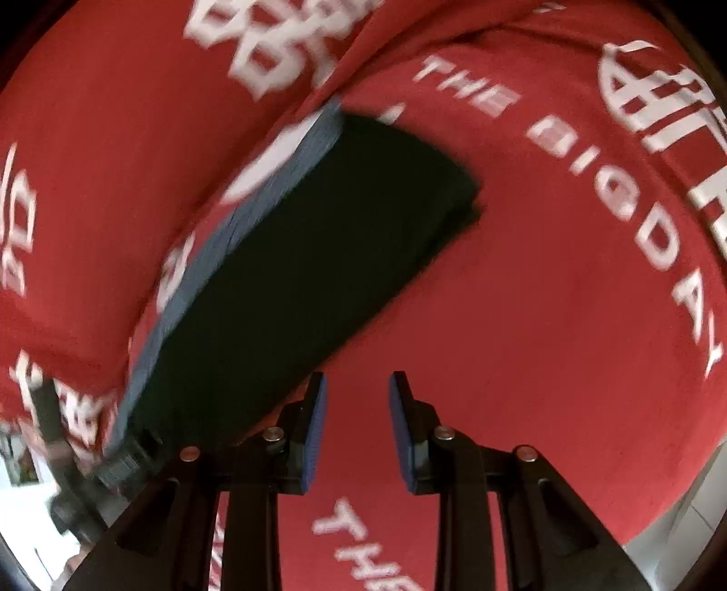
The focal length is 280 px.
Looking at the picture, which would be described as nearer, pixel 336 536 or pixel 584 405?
pixel 584 405

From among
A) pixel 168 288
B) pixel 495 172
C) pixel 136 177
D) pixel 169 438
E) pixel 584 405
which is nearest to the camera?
pixel 584 405

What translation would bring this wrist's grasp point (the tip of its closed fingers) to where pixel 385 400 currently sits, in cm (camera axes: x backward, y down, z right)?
(-3.1, 1.8, 1.5)

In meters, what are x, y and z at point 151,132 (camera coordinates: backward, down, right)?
(-0.160, -0.156, -0.182)

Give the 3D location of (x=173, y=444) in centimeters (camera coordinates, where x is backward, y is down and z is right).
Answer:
(-23.8, 15.2, -20.7)

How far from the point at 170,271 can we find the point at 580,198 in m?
0.429

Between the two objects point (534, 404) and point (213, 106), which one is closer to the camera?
point (534, 404)

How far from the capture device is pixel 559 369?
120 mm

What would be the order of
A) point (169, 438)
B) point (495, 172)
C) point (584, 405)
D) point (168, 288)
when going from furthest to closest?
point (168, 288) → point (169, 438) → point (495, 172) → point (584, 405)

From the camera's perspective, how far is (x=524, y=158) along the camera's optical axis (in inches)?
5.44

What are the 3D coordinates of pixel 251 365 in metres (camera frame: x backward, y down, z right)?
(-0.199, 0.043, -0.081)

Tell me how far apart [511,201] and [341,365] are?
0.148 meters

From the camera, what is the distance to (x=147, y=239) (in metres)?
0.245

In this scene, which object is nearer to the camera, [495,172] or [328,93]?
[495,172]

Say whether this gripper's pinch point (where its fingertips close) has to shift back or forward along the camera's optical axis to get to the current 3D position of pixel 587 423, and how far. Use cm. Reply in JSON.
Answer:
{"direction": "back", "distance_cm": 2.2}

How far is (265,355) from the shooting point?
195mm

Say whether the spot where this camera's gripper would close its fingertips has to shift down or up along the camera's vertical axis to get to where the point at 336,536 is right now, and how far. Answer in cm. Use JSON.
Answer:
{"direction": "down", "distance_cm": 12.9}

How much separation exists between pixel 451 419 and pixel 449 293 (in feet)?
0.234

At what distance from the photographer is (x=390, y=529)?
0.141 metres

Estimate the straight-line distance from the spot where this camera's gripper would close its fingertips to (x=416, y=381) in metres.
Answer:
0.041

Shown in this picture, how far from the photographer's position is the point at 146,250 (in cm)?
25.6

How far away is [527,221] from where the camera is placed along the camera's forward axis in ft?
0.448

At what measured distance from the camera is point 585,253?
0.119 metres

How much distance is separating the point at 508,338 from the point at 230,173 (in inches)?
11.31

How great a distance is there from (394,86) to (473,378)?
9.47 inches

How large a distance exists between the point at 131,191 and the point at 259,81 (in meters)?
0.161

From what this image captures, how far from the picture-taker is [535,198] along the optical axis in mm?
135
